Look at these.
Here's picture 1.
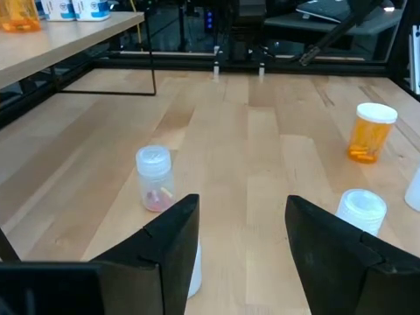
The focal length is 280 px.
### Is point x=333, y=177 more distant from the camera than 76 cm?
No

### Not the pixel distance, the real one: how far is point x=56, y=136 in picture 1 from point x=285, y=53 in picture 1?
60.4 cm

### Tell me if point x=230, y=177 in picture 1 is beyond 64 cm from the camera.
No

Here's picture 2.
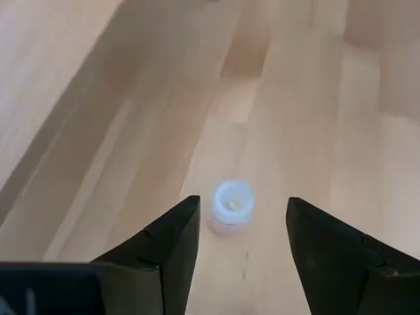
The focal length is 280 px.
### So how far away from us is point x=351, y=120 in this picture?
31.4 cm

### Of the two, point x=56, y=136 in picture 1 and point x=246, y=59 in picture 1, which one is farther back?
Point x=246, y=59 in picture 1

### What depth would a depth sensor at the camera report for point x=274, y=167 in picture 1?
35.6 cm

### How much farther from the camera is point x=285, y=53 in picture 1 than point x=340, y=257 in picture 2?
70.0 cm

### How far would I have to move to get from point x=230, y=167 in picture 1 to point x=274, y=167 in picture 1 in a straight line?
5.6 cm

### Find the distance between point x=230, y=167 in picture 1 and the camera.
35.7 cm

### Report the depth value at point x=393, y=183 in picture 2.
28.0 cm

